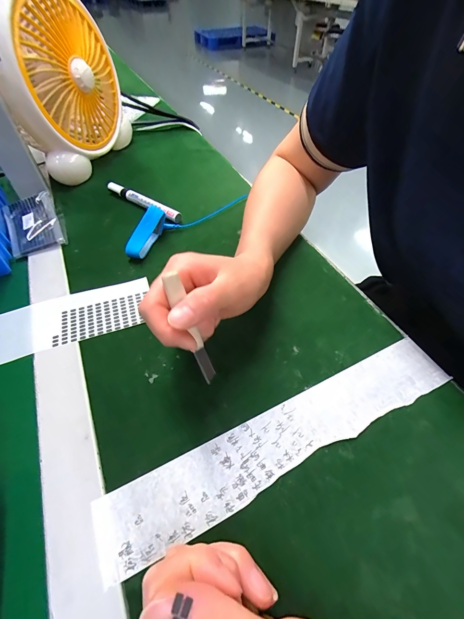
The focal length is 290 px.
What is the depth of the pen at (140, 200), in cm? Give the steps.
Opposite edges: (107, 184), (181, 220)
Actual span parallel to the image plane ≈ 12.2 cm
Apparent span = √((181 - 107)² + (220 - 184)²) = 82 px
Depth = focal length × actual span / apparent span = 290 × 12.2 / 82 = 43.1 cm
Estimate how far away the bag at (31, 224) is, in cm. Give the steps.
Opposite edges: (9, 237), (63, 220)
Actual span parallel to the image plane ≈ 7.6 cm
Apparent span = √((63 - 9)² + (237 - 220)²) = 57 px
Depth = focal length × actual span / apparent span = 290 × 7.6 / 57 = 38.7 cm
